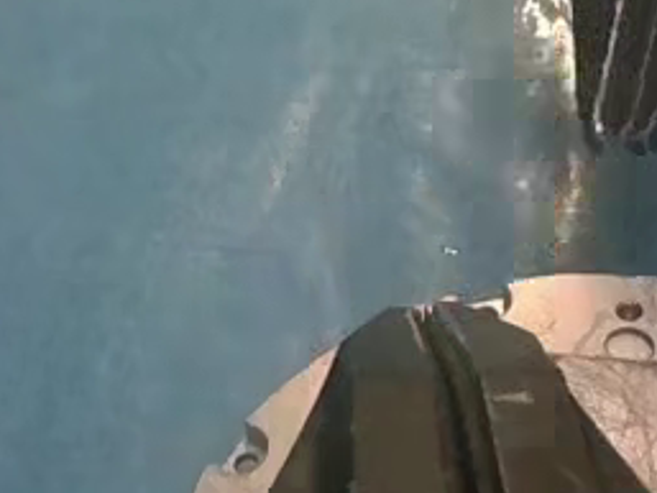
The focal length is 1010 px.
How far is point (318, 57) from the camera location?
202mm

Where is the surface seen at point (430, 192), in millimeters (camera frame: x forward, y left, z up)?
(177, -18, 9)

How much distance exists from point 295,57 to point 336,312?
6.4 centimetres

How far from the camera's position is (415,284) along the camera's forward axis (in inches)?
6.48

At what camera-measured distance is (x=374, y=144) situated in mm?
186

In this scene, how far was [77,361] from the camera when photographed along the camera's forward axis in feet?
0.53

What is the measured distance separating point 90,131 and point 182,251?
38 millimetres

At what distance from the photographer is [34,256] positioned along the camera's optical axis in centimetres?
17.6

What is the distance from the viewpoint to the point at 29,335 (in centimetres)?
16.5

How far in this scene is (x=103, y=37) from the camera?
0.21m

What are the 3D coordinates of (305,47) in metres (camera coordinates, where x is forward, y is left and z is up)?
(0.205, 0.005, 0.041)

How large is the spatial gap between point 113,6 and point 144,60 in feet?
0.07

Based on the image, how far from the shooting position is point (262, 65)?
7.95 inches

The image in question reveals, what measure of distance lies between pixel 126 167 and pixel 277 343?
0.166ft

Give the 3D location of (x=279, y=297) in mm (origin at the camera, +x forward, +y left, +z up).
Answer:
(166, 8, -9)

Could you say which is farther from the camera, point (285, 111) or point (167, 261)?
point (285, 111)

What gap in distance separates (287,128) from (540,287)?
7.4 cm

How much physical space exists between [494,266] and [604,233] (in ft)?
0.07

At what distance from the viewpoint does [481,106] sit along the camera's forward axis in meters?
0.19
